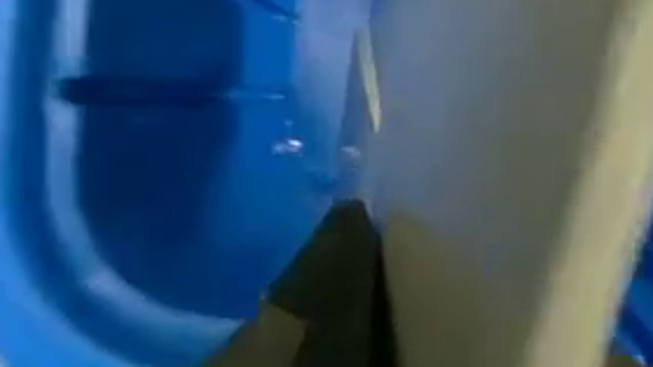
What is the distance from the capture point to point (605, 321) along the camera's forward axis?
4.9 centimetres

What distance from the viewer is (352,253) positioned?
8.8 cm

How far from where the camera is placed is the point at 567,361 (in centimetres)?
4.9

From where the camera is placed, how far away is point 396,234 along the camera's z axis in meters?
0.095

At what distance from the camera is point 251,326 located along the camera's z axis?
7.0cm

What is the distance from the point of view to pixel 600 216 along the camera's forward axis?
0.048 meters
